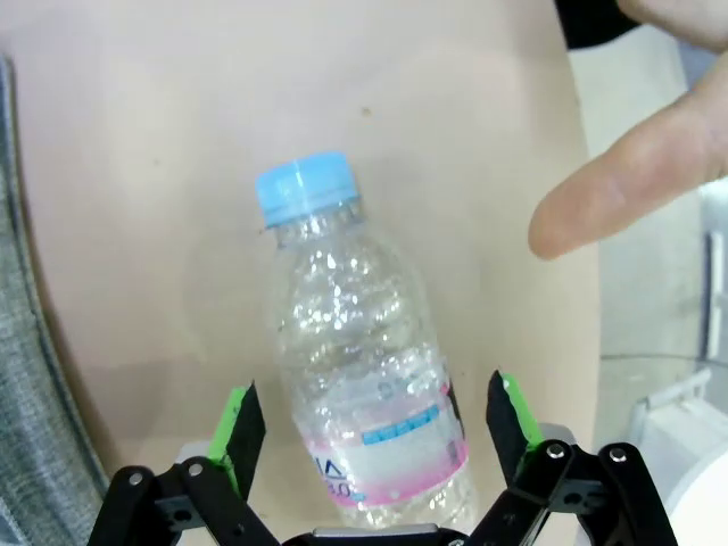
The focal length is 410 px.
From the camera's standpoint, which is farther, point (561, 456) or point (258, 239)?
point (258, 239)

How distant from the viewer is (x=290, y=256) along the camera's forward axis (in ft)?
0.411

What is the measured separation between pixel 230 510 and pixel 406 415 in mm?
61

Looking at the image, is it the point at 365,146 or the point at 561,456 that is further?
the point at 365,146

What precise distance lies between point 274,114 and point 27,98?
12.8cm

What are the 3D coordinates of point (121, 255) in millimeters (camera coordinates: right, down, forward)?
(-101, -13, 155)

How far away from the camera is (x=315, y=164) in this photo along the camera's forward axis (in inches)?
4.58

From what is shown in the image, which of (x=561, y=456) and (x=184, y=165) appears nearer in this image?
(x=561, y=456)

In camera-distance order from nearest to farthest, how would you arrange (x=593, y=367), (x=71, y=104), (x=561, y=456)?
(x=561, y=456) < (x=71, y=104) < (x=593, y=367)

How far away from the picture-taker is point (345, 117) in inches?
5.94

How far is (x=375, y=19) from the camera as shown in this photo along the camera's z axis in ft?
0.471

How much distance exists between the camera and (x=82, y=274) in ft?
0.509

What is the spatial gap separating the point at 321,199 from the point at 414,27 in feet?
0.295

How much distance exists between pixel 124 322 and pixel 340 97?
0.130 metres

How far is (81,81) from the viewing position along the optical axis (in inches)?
5.44

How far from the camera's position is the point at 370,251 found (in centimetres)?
12.3

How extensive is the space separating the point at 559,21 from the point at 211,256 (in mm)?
185

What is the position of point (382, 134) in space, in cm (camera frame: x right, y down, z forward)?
(0.8, -5.8, 15.3)

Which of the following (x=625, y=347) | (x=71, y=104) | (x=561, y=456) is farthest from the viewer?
(x=625, y=347)

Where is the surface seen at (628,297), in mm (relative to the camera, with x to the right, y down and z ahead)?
(783, 34, 1047)

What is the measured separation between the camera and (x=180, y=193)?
0.500 ft

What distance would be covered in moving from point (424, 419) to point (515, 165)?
0.107 m

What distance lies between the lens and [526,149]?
15.7 centimetres
